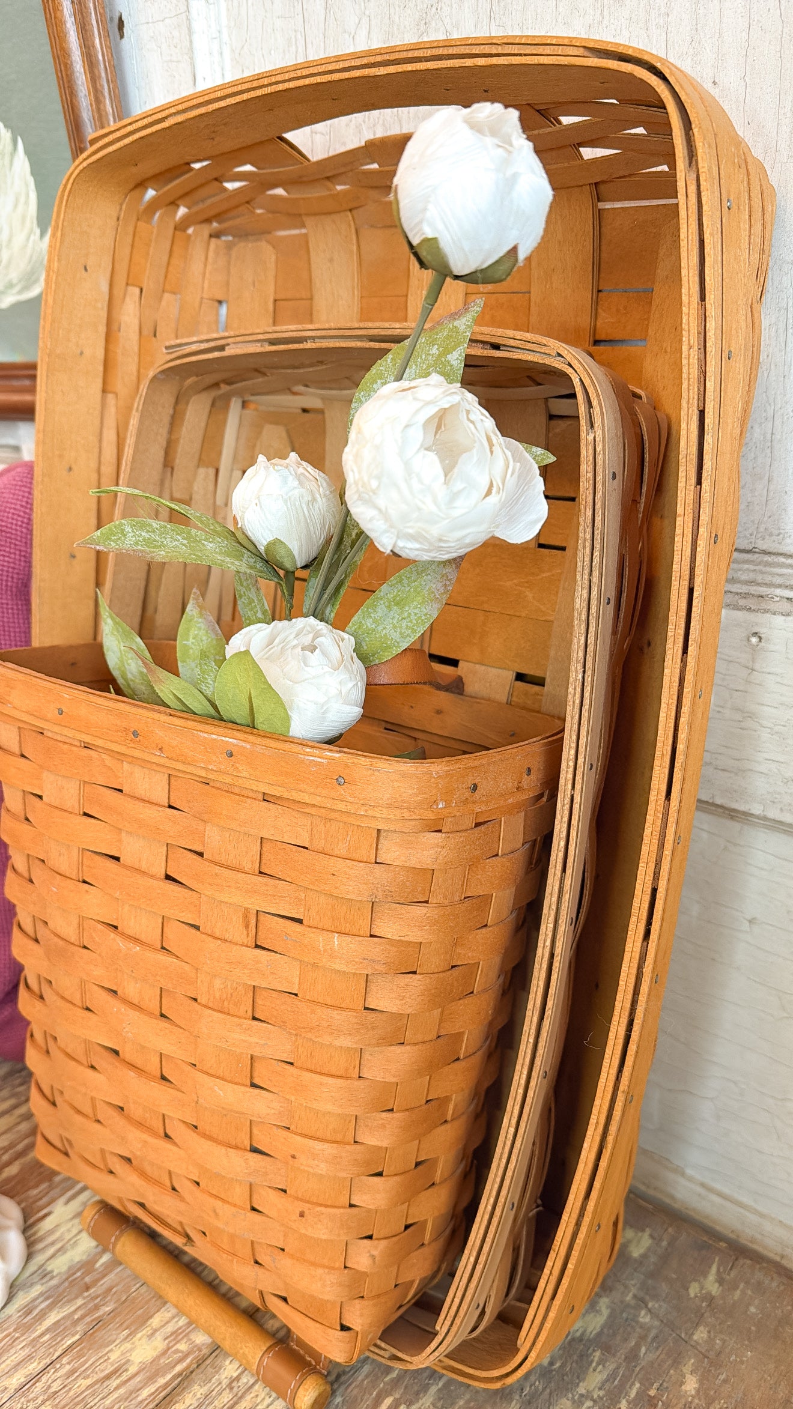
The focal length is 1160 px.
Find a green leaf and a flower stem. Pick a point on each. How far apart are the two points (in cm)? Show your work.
Green leaf: at (176, 546), depth: about 41.3 cm
Flower stem: at (340, 527), depth: about 40.3 cm
Gap across the image: about 5.9 cm
Depth gap = 41.3 - 40.3 = 1.0 cm
Straight-line distance = sqrt(gap across the image^2 + depth gap^2) = sqrt(5.9^2 + 1.0^2) = 6.0 cm
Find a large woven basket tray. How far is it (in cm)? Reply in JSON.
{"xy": [596, 293], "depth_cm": 47.6}
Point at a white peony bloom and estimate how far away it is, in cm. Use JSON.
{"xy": [438, 474], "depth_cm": 31.7}
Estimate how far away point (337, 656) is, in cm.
38.3
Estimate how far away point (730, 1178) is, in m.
0.544
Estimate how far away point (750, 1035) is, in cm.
52.9
